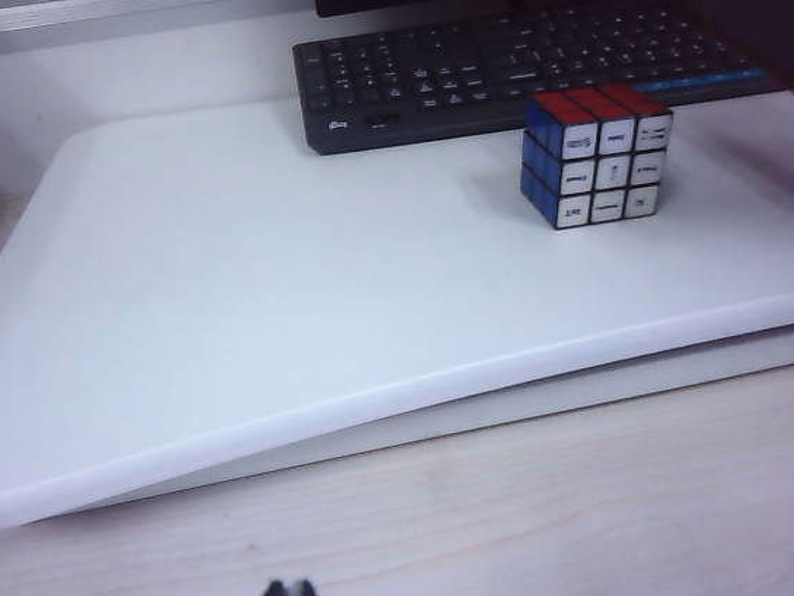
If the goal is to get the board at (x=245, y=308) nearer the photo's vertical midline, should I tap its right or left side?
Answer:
left
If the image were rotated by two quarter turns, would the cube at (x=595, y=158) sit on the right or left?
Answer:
left
